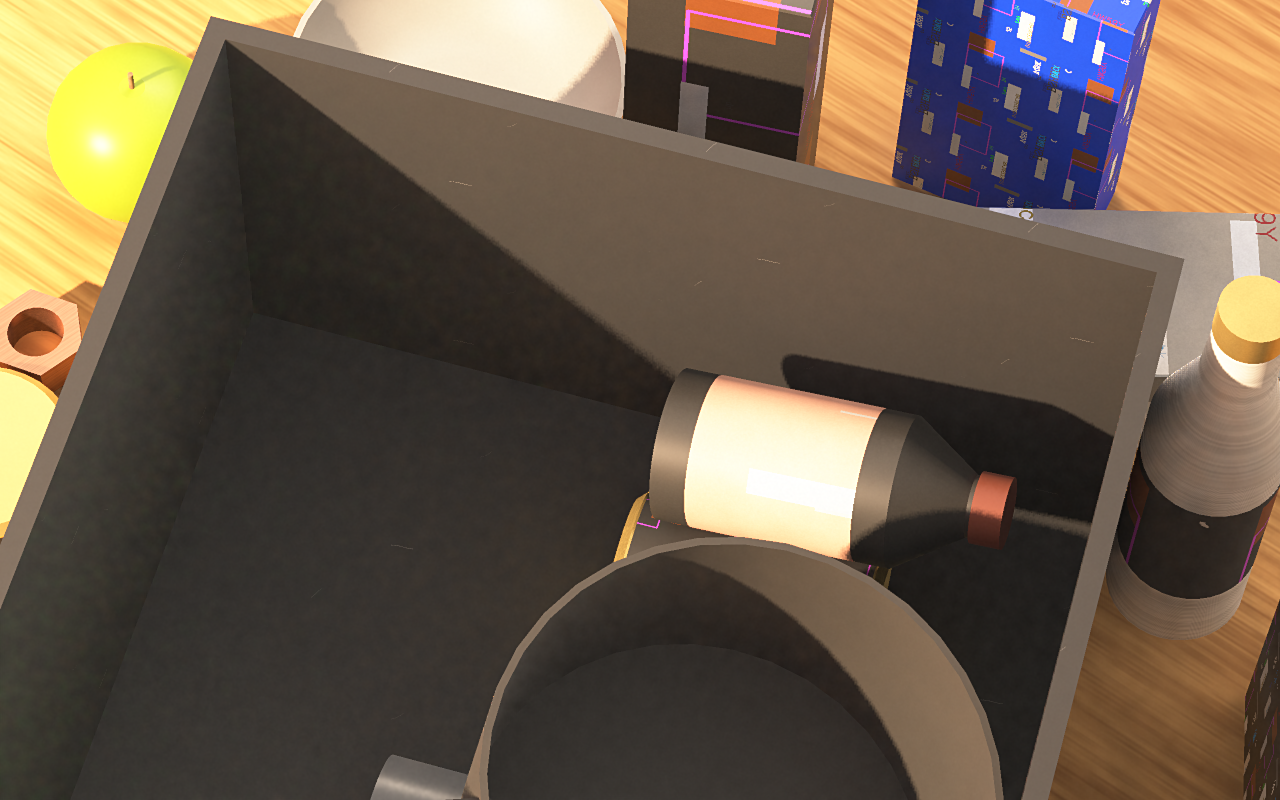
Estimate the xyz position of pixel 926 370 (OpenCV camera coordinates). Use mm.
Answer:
(119, -12, 1771)

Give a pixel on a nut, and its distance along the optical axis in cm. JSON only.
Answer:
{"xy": [40, 318], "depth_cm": 187.6}

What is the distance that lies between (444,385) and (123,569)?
0.187 m

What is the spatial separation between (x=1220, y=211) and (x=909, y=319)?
252 mm

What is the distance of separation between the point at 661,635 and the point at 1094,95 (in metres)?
0.306

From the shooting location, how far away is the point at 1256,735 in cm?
176.6

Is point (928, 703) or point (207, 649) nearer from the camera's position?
point (928, 703)

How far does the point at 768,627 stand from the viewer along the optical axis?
5.586ft

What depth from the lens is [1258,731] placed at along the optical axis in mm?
1761

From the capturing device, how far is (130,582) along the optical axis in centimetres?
178.1

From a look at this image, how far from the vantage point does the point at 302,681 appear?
1802mm

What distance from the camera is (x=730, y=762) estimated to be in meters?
1.714

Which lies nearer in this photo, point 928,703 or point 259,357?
point 928,703

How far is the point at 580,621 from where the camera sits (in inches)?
65.11

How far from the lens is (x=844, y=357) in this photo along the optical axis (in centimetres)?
178.1

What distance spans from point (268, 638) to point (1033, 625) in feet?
1.075

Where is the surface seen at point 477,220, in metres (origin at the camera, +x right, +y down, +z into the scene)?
(-0.068, -0.075, 1.767)
